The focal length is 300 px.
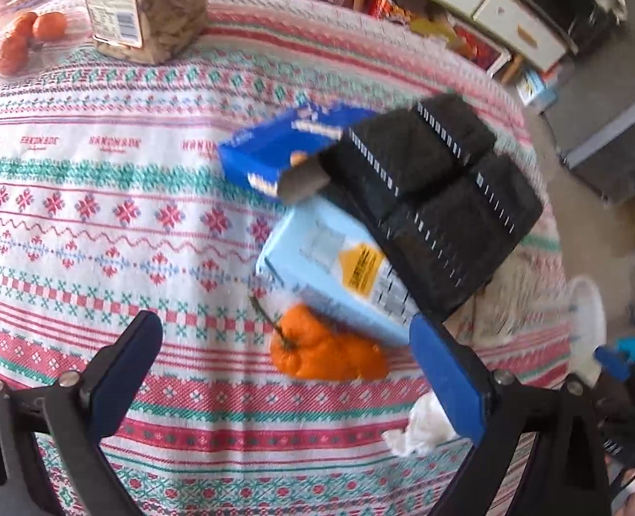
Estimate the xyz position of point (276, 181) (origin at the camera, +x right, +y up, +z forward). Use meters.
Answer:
(-0.018, 0.035, 0.132)

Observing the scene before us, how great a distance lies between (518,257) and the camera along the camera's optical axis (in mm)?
217

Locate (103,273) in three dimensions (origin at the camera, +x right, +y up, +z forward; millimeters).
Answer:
(-116, -11, 136)

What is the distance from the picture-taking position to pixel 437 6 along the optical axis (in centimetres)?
79.1

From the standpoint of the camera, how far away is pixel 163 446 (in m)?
0.123

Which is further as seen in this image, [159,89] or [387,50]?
[387,50]

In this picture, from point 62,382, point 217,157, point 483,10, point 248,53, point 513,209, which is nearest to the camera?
point 62,382

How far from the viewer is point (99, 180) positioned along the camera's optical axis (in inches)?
5.72

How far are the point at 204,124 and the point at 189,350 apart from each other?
140 millimetres

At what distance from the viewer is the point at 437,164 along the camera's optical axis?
0.137 m

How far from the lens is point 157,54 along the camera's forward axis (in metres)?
0.167

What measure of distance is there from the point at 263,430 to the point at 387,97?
0.274 m

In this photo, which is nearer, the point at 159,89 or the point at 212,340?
the point at 212,340

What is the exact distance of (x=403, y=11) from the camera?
0.676 m

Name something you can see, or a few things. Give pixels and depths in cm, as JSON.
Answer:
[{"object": "black plastic tray", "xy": [436, 196], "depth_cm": 13.3}, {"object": "light blue carton", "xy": [337, 265], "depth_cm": 14.7}, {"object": "crumpled white tissue", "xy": [421, 427], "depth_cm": 15.7}, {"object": "orange peel", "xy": [328, 353], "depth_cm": 14.6}, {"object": "patterned tablecloth", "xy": [52, 225], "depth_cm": 13.0}, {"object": "blue box", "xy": [278, 147], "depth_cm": 14.6}]

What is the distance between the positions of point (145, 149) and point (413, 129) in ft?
0.524

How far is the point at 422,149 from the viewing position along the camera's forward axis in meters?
0.138

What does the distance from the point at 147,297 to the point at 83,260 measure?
0.046 meters
